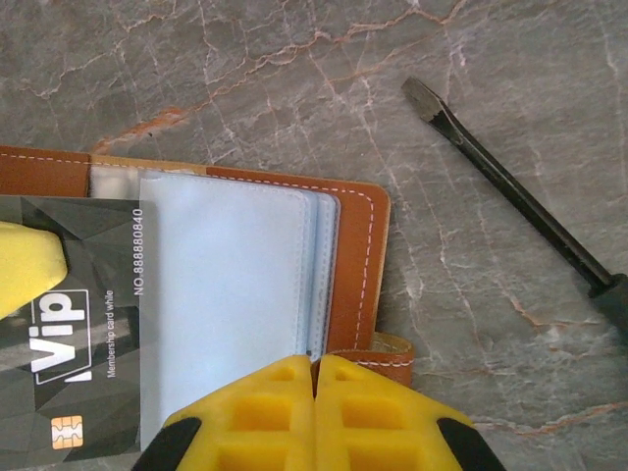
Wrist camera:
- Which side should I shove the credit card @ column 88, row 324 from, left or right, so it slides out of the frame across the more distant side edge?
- left
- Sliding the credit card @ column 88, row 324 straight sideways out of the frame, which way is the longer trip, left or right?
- right
